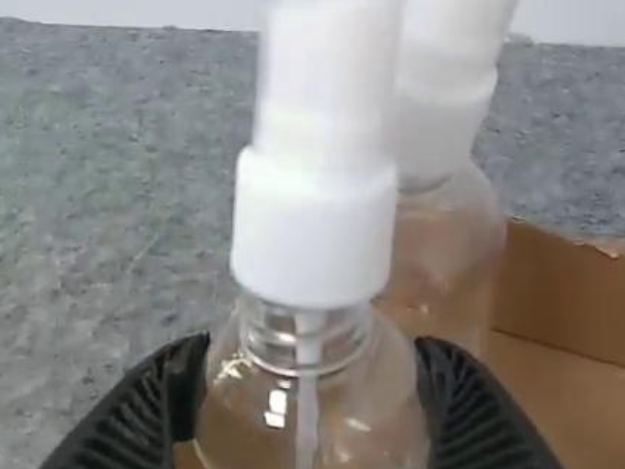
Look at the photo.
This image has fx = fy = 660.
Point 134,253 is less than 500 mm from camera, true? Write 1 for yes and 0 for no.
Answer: 1
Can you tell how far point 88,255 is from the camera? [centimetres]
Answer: I'd estimate 26.9 cm.
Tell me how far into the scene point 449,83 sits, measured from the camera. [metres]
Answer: It's about 0.105 m away.
